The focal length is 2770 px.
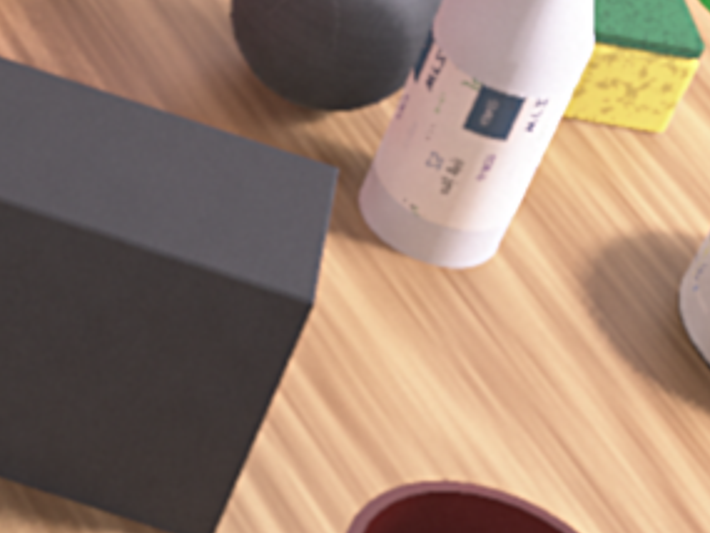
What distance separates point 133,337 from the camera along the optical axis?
2.220ft

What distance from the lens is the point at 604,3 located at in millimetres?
917

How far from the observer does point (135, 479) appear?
2.311ft

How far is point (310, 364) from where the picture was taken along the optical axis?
787 mm

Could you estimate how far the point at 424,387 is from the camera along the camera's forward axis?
2.612ft

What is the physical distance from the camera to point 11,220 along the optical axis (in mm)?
659

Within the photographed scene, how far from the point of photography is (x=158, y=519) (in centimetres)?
71.2
